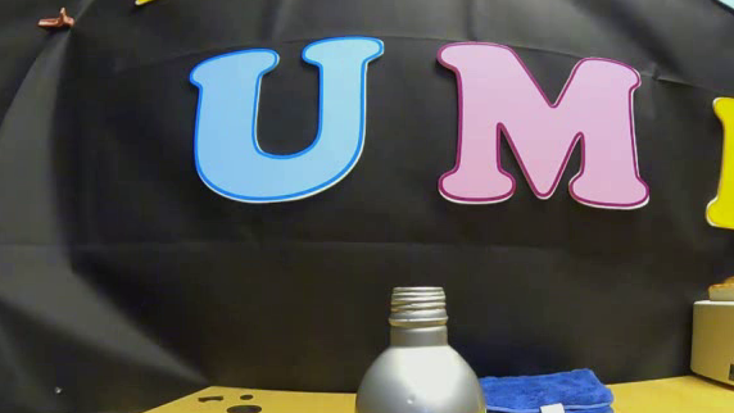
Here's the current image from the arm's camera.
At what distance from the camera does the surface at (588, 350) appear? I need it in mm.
579
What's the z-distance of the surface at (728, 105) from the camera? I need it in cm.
58.7
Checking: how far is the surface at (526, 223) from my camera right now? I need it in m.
0.604
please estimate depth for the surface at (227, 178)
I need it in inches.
24.8
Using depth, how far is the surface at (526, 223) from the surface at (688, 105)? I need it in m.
0.453
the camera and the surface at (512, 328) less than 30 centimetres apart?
Nope
